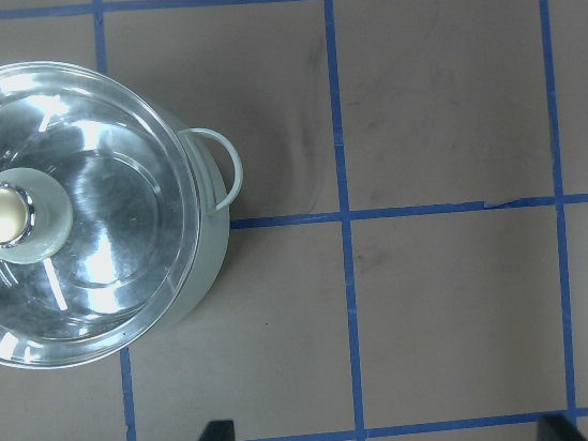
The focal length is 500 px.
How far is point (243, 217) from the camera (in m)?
0.527
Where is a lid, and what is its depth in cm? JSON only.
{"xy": [108, 237], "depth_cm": 48.2}
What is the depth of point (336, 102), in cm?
52.9
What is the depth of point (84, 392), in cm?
52.2
